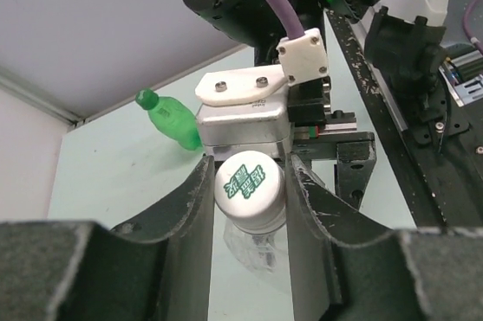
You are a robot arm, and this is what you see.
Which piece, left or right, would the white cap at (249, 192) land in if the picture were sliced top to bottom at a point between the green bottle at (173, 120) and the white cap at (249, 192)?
right
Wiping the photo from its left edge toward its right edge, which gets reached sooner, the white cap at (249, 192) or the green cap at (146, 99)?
the green cap
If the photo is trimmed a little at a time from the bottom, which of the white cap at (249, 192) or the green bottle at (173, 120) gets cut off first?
the white cap
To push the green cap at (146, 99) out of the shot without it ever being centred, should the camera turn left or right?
right
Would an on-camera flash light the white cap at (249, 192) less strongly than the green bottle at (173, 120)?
no
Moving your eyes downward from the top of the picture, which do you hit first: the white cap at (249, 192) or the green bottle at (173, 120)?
the green bottle
